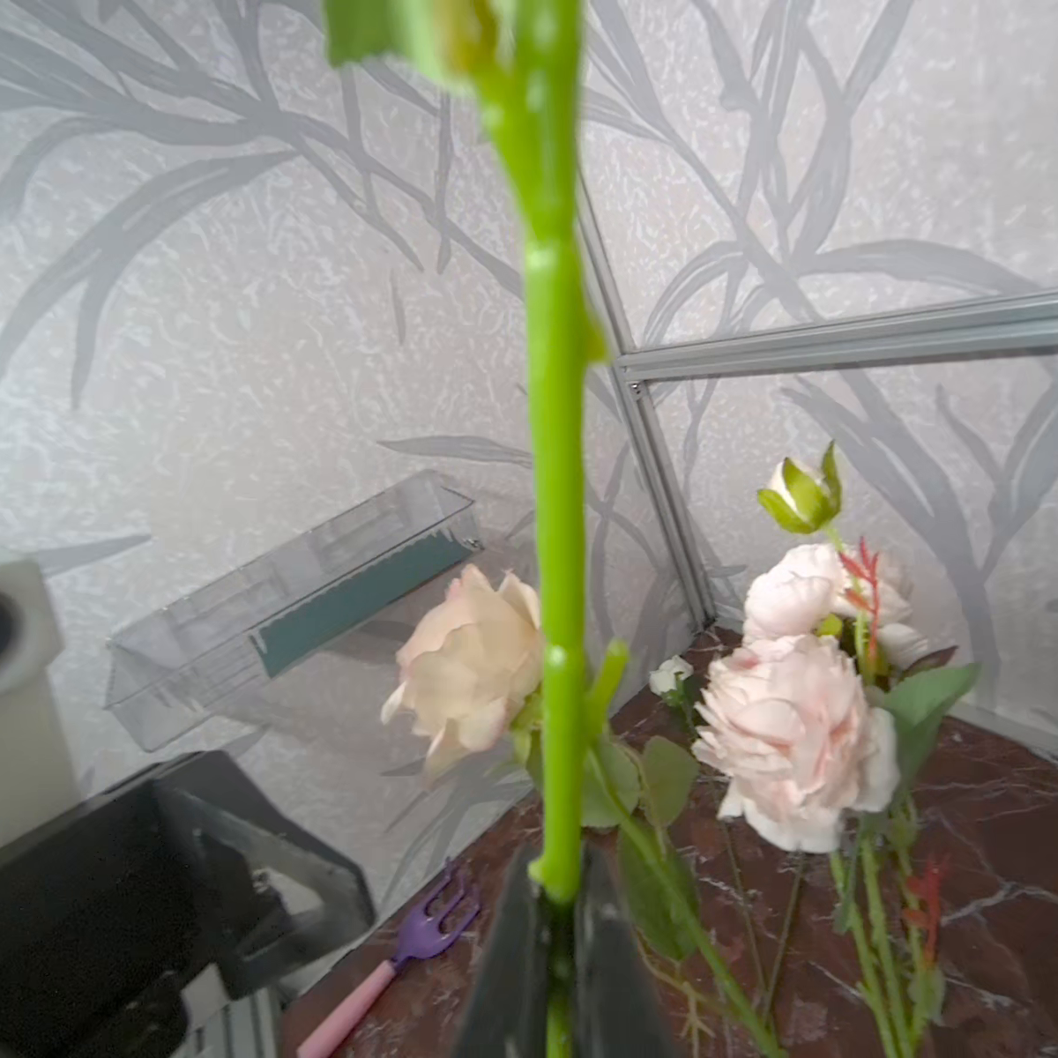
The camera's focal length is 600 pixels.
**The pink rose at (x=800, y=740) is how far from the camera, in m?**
0.204 m from the camera.

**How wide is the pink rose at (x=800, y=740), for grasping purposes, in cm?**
Maybe 5.7 cm.

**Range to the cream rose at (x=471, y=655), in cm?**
22.5 cm, roughly.

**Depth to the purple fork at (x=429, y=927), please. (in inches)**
Roughly 25.6 in from the viewpoint.

